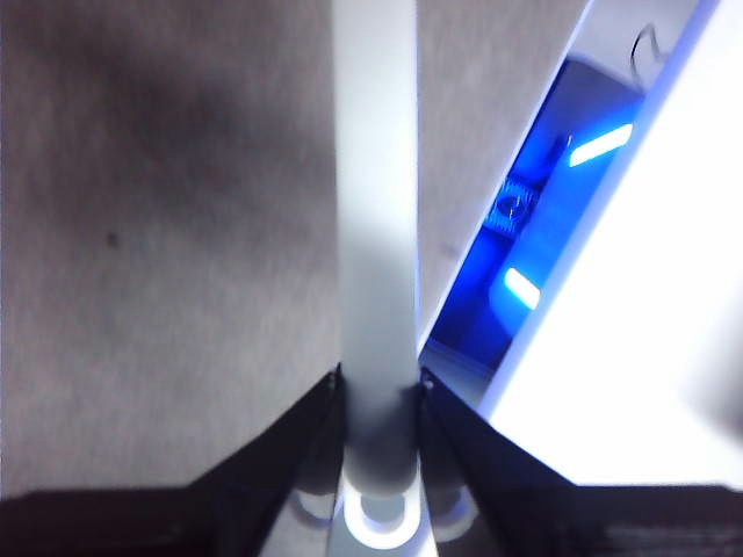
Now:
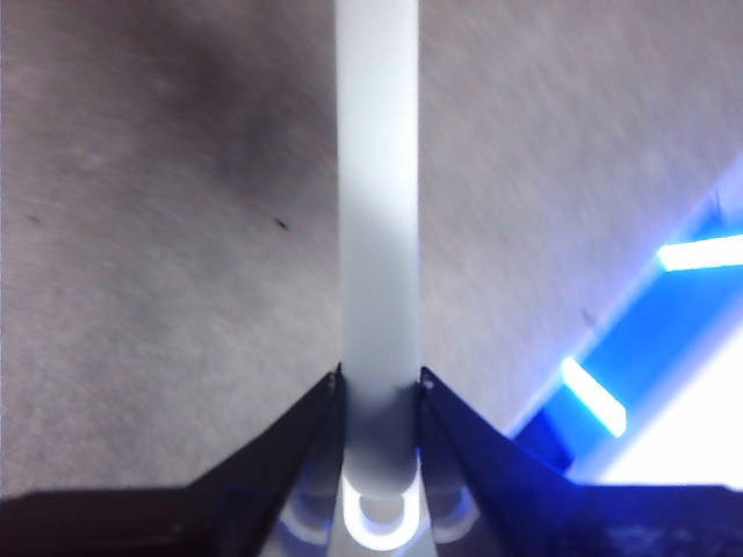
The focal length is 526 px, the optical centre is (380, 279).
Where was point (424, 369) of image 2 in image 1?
on the gripper
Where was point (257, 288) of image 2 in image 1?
[107, 312]
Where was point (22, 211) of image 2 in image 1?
out of view
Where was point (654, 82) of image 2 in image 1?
out of view
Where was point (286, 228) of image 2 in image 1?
[116, 243]
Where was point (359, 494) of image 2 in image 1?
moved
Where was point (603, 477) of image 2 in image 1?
[506, 400]
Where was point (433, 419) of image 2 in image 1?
on the gripper
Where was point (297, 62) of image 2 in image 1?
[70, 67]
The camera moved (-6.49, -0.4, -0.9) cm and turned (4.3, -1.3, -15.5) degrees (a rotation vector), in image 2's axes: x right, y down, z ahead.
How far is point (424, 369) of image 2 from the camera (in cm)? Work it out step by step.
In image 1: it moves with the camera, so can't triangulate
Depth by eye ~ 12.8 cm
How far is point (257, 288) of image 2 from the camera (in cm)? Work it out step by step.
In image 1: (107, 312)
Lens distortion: small
Corrected for the turn = (107, 312) rotated by (-4.3, 1.3, 15.5) degrees = (117, 279)
Parallax in x = 117 - 257 = -140 px
Pixels from centre = 117 - 380 = -263 px
Depth = (focal length * move right - pixels from centre * move ahead) / parallax = (526 * (-6.49) - (-263) * (-0.9)) / (-140) = (-3413.74 - 236.7) / (-140) = -3650.44 / (-140) = 26.1 cm
